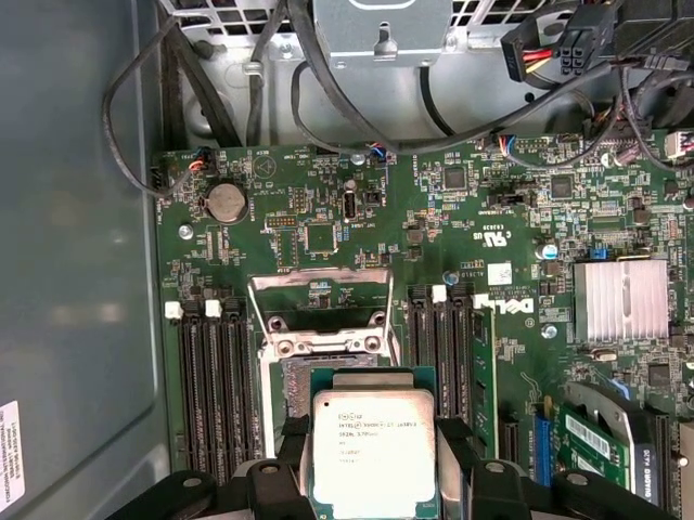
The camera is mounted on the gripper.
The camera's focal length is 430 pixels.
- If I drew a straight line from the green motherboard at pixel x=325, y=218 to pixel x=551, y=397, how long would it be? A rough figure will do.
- 16 cm.
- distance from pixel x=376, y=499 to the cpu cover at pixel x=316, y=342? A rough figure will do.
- 10 cm.
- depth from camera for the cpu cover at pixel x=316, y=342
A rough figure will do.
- 23 cm.
